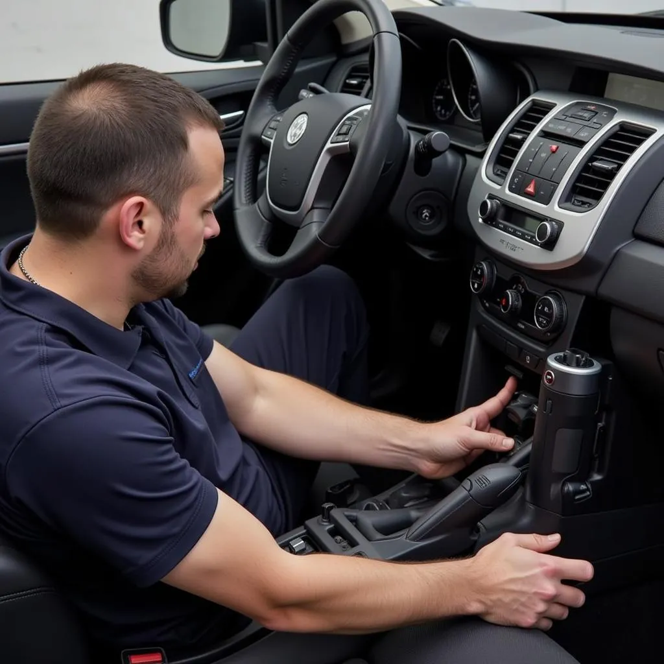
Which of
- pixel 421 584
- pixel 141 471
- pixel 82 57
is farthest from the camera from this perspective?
pixel 82 57

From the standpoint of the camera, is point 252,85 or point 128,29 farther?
point 128,29

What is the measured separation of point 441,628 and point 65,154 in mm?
782

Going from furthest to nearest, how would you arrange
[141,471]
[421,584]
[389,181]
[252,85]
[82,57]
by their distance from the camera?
1. [82,57]
2. [252,85]
3. [389,181]
4. [421,584]
5. [141,471]

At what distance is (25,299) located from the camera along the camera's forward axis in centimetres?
104

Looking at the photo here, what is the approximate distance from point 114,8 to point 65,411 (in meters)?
3.55

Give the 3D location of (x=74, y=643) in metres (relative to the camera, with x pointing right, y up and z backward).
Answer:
(-0.30, -0.37, -1.03)

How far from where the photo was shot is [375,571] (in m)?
1.18

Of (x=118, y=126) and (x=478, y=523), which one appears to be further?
(x=478, y=523)

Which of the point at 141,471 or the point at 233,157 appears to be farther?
the point at 233,157

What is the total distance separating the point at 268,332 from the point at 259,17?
103cm

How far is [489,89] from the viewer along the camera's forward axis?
5.24ft

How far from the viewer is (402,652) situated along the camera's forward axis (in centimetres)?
117

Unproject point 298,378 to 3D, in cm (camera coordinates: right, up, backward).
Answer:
(-6, -9, -167)

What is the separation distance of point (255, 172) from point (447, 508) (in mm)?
908

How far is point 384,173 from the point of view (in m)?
1.63

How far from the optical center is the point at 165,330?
4.44 feet

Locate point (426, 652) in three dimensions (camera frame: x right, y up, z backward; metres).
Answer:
(0.12, -0.42, -1.15)

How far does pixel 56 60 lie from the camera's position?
11.7 ft

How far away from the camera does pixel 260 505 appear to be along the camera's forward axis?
1398 mm

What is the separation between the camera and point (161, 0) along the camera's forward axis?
2434 millimetres

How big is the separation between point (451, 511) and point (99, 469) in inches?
23.0

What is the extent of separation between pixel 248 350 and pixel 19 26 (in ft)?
8.79
